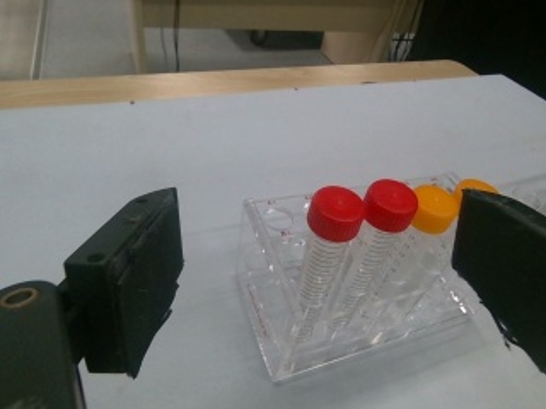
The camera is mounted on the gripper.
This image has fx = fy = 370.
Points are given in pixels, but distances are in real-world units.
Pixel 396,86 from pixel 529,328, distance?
~0.506 meters
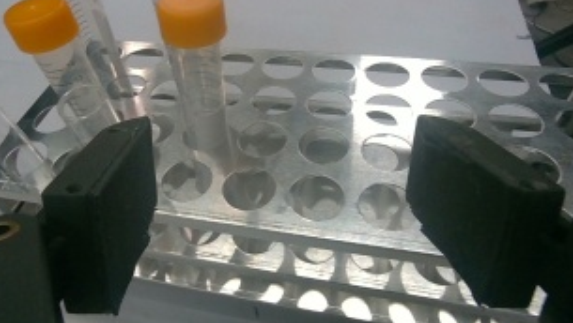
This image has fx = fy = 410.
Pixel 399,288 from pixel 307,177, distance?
~0.050 meters
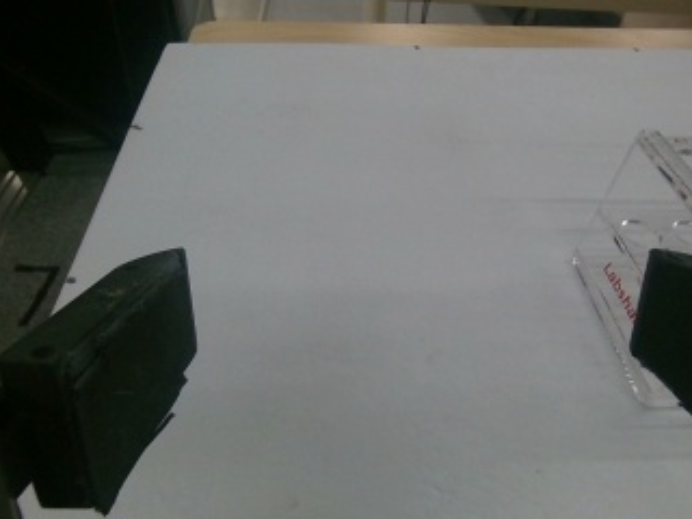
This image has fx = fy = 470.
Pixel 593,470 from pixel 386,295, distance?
~0.102 meters
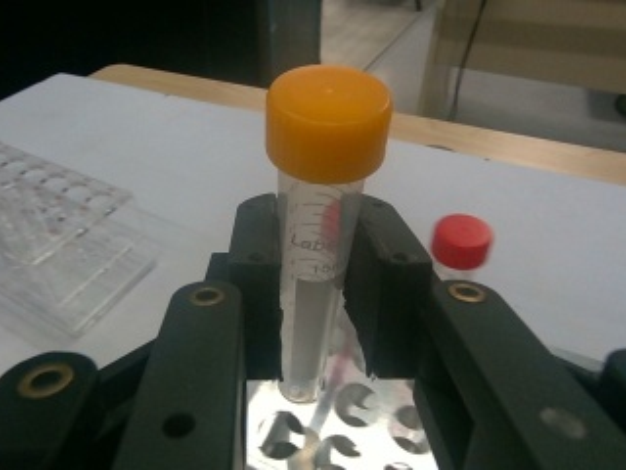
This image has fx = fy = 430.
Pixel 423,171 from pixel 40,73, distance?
~0.975 meters
